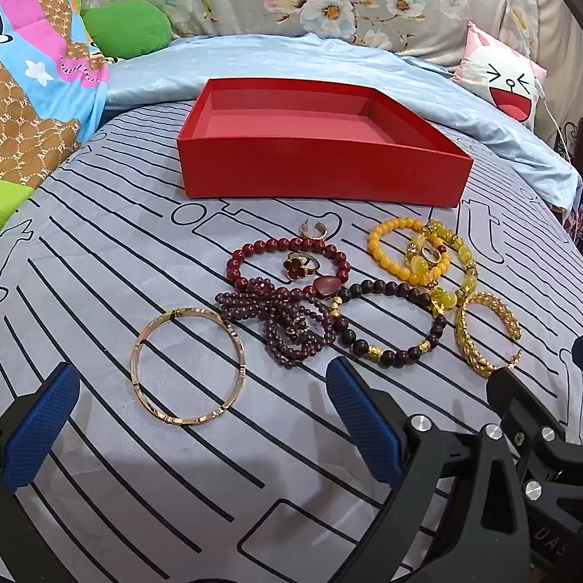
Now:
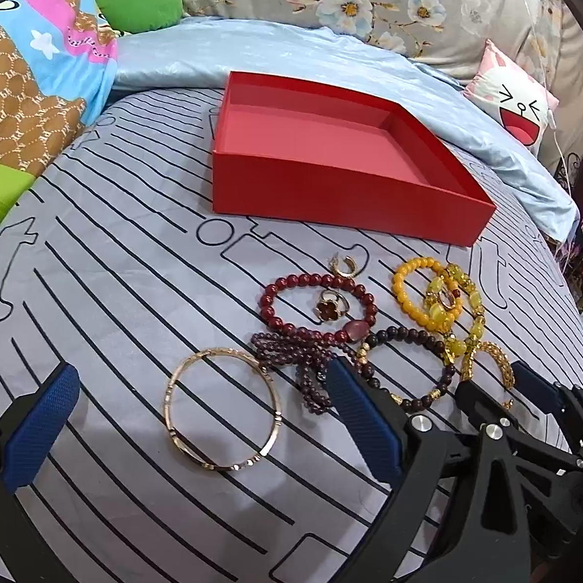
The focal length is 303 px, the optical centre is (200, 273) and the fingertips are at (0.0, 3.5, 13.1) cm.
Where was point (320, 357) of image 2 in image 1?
[287, 310]
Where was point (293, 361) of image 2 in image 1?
[259, 316]
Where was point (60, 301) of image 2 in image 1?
[48, 282]
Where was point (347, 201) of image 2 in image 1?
[316, 172]
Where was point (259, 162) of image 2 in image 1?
[223, 143]
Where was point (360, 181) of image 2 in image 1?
[325, 149]
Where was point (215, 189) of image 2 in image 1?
[185, 175]
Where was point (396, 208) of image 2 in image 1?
[365, 172]
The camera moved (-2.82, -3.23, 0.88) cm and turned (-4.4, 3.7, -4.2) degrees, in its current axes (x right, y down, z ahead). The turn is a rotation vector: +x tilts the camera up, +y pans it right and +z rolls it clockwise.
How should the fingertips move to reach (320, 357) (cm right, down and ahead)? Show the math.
Same point in image 1: (287, 310)
Lens distortion: too large to triangulate
Estimated depth ~ 13.7 cm
Right of the camera ~ 5.9 cm
Down from the camera ~ 4.1 cm
Offset = (right, down, depth) - fingertips = (5.9, 4.1, 13.7) - (0.0, 3.5, 13.1) = (5.9, 0.6, 0.6) cm
Between the fingers? no
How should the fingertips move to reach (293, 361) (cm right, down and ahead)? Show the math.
Same point in image 1: (259, 316)
Lens distortion: too large to triangulate
Estimated depth ~ 14.4 cm
Right of the camera ~ 4.7 cm
Down from the camera ~ 4.5 cm
Offset = (right, down, depth) - fingertips = (4.7, 4.5, 14.4) - (0.0, 3.5, 13.1) = (4.7, 1.0, 1.3) cm
Between the fingers? maybe
